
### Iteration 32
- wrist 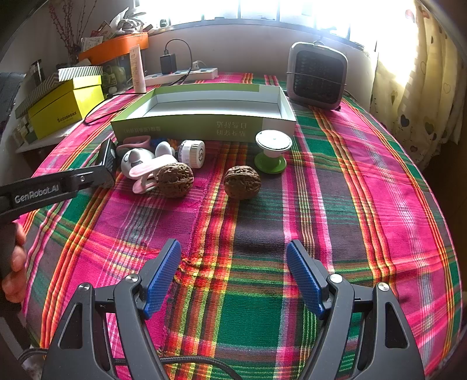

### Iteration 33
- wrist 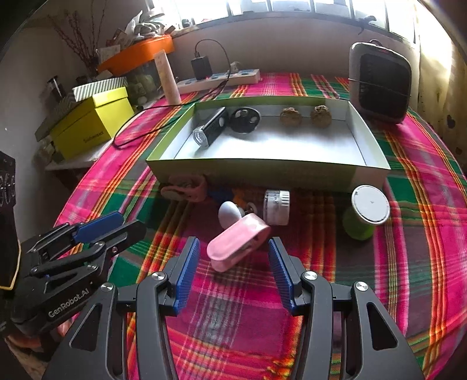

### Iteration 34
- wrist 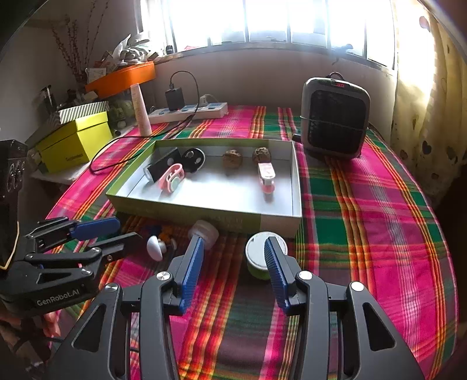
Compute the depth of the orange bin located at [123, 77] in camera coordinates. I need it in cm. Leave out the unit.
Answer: 40.3
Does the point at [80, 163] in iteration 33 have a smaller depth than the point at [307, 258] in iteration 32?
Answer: no
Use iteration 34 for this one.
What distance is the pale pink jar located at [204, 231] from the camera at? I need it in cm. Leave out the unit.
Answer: 16.3
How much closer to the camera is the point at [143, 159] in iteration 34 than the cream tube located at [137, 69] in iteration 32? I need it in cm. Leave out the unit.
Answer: 6.0
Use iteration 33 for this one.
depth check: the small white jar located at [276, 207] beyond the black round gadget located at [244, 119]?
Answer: no
